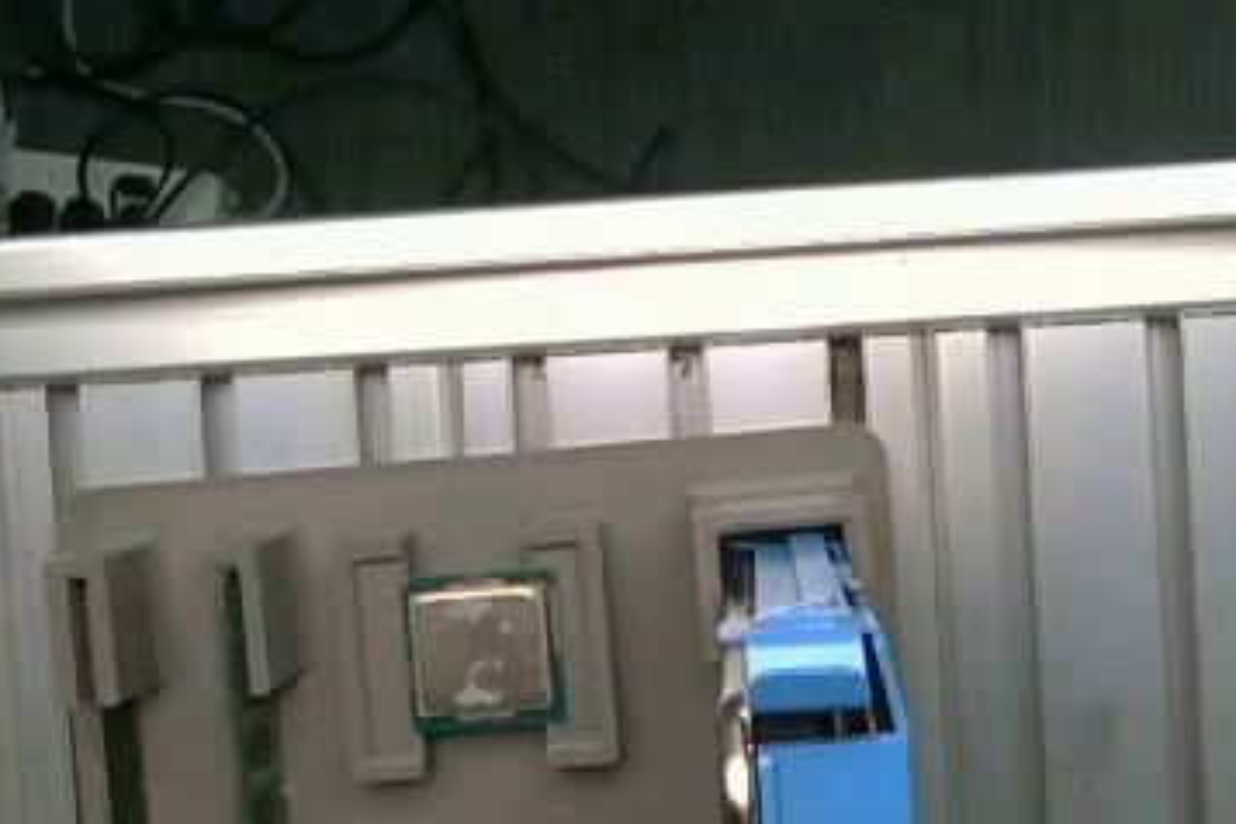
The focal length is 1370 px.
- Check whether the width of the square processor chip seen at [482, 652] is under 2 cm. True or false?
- False.
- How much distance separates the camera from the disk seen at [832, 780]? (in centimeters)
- Around 18.5 cm.
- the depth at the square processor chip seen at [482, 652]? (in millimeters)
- Around 325 mm.
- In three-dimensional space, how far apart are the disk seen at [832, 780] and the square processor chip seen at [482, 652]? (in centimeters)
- Around 15.9 cm.
